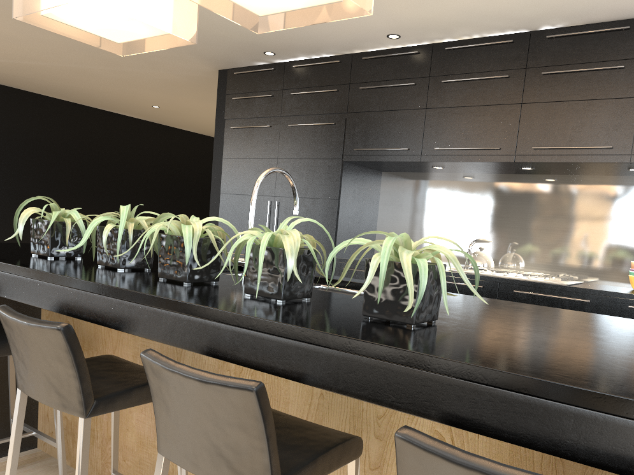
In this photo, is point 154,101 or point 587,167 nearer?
point 587,167

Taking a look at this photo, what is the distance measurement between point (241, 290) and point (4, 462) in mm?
1868

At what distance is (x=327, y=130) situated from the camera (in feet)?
16.2

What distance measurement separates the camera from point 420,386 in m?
1.01

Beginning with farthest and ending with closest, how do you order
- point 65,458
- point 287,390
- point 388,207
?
point 388,207, point 65,458, point 287,390

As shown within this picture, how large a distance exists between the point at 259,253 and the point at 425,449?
75 cm

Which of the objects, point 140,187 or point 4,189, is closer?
point 4,189

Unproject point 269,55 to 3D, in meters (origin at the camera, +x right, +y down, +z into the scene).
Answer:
(-0.42, -1.59, 5.13)

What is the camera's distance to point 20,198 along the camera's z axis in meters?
7.64

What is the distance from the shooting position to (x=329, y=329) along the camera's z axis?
1174 mm

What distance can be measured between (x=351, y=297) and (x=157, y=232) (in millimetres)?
636

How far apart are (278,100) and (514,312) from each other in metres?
3.93

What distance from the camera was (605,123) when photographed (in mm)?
3691

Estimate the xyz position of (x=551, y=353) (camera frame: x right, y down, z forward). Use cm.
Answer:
(48, 23, 112)

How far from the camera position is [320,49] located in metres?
4.82

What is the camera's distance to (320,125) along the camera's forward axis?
16.3ft

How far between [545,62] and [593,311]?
1.70m

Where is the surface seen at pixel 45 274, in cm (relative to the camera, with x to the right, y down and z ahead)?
(-85, 12, 175)

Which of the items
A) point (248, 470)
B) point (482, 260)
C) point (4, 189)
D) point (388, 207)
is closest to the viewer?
point (248, 470)

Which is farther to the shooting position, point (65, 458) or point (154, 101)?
point (154, 101)

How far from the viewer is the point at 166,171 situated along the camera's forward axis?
9612 mm

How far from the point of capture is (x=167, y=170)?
9.62 m

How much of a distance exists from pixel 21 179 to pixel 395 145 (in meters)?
5.53
